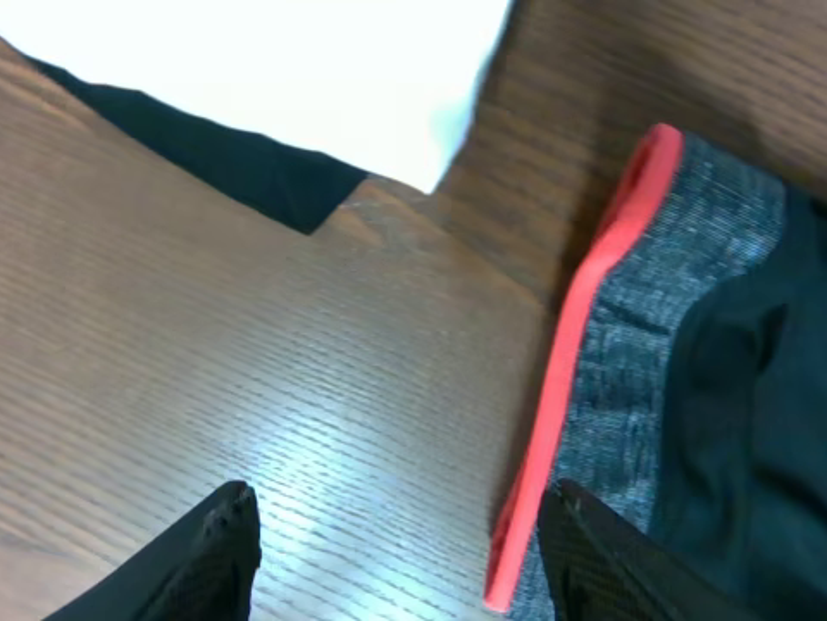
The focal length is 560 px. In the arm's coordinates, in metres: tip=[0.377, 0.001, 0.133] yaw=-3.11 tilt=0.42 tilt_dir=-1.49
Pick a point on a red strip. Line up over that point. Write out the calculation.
Red strip: pixel (655, 164)
Spot straight below the gripper: (406, 378)
Error right in the picture ≈ 0.081 m
Error up in the picture ≈ 0.078 m
Picture right, in the arm's axes = (cos(yaw), sin(yaw)) = (cos(-3.11), sin(-3.11)) = (-1.000, -0.032)
Picture up, in the arm's axes = (-sin(yaw), cos(yaw)) = (0.032, -1.000)
Move = error right × picture right + error up × picture up = 0.081 × (-1.000, -0.032) + 0.078 × (0.032, -1.000) = (-0.079, -0.081) m
New position = tip + move = (0.377, 0.001) + (-0.079, -0.081) = (0.298, -0.080) m
Distance to move = √((-0.079)² + (-0.081)²) = 0.113 m
Already lined up (within 0.02 m)? 0.113 ≥ 0.02, so no
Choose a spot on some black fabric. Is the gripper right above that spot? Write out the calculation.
Black fabric: pixel (290, 181)
Spot straight below the gripper: (406, 378)
Error right in the picture ≈ -0.047 m
Error up in the picture ≈ 0.082 m
Picture right, in the arm's axes = (cos(yaw), sin(yaw)) = (cos(-3.11), sin(-3.11)) = (-1.000, -0.032)
Picture up, in the arm's axes = (-sin(yaw), cos(yaw)) = (0.032, -1.000)
Move = error right × picture right + error up × picture up = -0.047 × (-1.000, -0.032) + 0.082 × (0.032, -1.000) = (0.050, -0.080) m
New position = tip + move = (0.377, 0.001) + (0.050, -0.080) = (0.427, -0.079) m
Distance to move = √(0.050² + (-0.080)²) = 0.094 m
Lined up (within 0.02 m)? 0.094 ≥ 0.02, so no
